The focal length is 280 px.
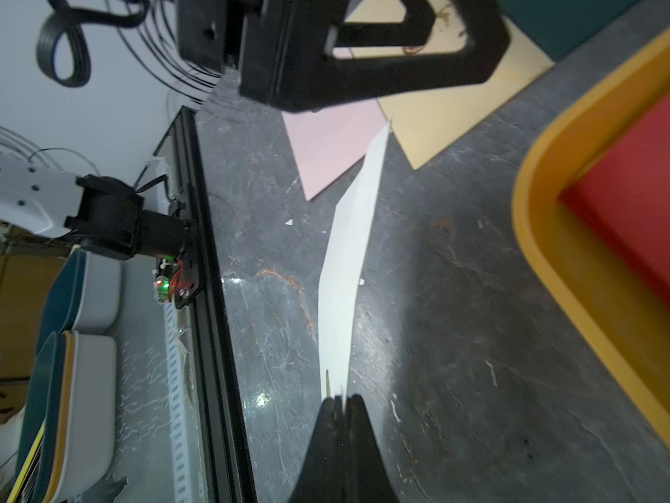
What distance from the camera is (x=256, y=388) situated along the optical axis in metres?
0.302

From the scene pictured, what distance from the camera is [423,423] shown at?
193mm

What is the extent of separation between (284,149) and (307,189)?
75mm

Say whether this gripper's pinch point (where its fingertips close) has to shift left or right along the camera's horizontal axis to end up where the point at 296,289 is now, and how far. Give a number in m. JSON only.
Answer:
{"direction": "left", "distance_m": 0.043}

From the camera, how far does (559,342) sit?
0.516ft

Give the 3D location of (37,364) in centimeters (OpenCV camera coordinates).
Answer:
(-55.8, 19.6, 54.3)

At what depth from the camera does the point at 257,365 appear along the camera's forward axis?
1.010ft

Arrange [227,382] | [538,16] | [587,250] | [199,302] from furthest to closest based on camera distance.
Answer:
[199,302]
[227,382]
[538,16]
[587,250]

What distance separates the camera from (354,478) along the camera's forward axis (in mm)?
62

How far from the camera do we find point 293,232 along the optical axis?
1.025 ft

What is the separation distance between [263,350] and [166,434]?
0.212 metres

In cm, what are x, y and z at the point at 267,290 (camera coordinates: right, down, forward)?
(-7.6, 4.1, 32.1)

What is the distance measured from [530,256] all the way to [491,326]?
0.247 feet

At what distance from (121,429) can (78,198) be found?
14.30 inches

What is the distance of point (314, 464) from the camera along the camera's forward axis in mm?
65

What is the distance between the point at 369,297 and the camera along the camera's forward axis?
240mm

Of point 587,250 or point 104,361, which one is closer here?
point 587,250

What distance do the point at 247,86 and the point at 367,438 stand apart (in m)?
0.096

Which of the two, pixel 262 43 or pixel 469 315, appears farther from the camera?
pixel 469 315

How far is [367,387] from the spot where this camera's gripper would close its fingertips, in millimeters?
140

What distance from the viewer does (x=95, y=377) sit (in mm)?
494

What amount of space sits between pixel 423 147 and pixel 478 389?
0.573ft

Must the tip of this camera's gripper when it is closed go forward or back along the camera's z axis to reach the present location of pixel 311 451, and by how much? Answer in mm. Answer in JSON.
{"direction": "back", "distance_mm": 26}

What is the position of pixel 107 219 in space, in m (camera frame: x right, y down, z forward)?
(-0.279, -0.037, 0.353)

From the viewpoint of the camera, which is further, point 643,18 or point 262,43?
point 643,18

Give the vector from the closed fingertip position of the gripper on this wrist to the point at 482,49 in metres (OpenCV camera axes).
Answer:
(0.049, -0.117, 0.002)

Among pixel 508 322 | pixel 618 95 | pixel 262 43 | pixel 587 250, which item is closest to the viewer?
pixel 262 43
